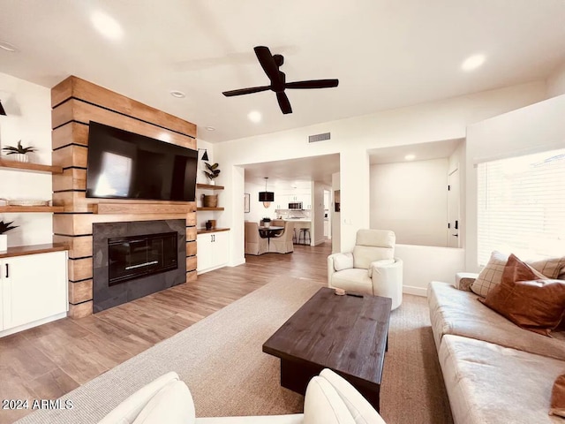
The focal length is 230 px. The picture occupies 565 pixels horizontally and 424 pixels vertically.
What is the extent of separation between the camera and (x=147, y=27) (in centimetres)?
206

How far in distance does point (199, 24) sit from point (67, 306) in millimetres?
3562

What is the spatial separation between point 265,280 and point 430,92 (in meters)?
4.00

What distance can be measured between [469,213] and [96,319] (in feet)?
16.6

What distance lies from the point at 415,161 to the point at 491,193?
7.57 ft

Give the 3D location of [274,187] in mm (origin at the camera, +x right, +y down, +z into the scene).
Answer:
(-408, -1181, 10961)

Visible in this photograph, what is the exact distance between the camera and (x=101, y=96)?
9.99ft

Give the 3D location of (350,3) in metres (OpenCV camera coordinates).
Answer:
(0.55, -1.68, 1.81)

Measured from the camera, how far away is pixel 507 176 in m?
2.68

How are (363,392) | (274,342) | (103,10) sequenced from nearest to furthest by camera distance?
(363,392) → (274,342) → (103,10)

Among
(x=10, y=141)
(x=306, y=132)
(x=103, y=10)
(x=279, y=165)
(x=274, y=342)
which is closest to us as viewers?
(x=274, y=342)

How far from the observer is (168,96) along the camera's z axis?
10.9ft

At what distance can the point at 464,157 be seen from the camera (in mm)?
3324

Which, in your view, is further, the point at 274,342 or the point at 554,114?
the point at 554,114

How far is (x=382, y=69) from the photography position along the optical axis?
8.77 ft

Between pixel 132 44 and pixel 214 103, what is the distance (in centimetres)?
134

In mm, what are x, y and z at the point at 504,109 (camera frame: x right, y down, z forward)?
(2998, -1389, 3043)

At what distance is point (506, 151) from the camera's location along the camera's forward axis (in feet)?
8.65

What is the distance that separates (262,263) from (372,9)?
5.03 meters

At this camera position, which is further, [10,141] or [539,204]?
[10,141]

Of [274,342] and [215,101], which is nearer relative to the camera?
[274,342]

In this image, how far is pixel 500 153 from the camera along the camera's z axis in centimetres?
270

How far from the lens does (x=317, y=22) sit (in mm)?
2002
